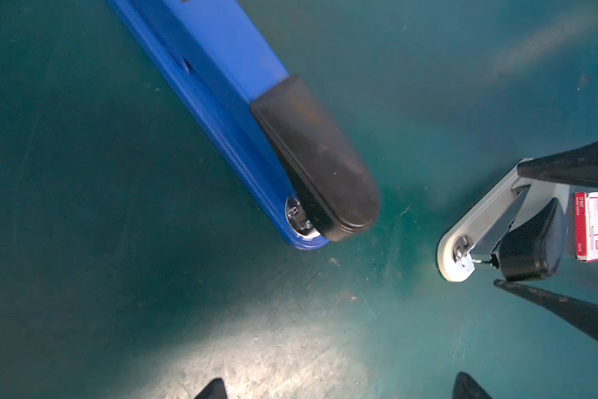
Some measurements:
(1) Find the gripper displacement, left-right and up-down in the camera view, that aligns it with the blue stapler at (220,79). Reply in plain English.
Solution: Aligning the claw with the blue stapler at (220,79) in the gripper frame takes 43 millimetres to the left and 86 millimetres up.
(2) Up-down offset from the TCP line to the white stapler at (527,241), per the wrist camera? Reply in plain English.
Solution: In the gripper frame, the vertical correction needed to align with the white stapler at (527,241) is 5 millimetres up.
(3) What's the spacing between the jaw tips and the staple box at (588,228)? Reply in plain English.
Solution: The staple box sits 370 millimetres from the gripper's fingertips.
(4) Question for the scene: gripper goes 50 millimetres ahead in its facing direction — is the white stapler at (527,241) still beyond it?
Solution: Yes
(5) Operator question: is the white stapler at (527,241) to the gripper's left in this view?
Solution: No
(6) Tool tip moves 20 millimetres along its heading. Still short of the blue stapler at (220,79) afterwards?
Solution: Yes
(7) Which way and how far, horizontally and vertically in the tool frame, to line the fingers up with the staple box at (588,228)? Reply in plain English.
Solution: In the end effector's frame, pointing the fingers straight at the staple box at (588,228) calls for a shift of 291 millimetres to the right and 57 millimetres down.
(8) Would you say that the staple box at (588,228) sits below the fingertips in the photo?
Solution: No.
